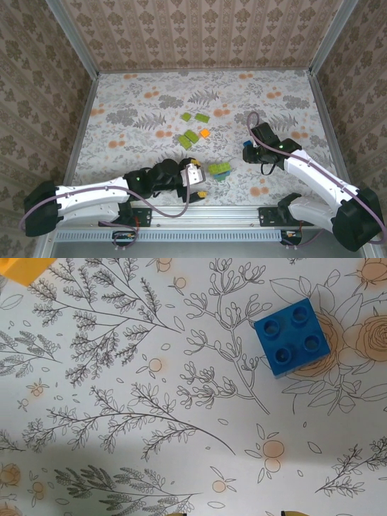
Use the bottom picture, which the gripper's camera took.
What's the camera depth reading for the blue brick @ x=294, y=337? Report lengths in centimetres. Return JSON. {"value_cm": 14.7}
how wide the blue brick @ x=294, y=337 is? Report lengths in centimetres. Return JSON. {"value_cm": 3.2}
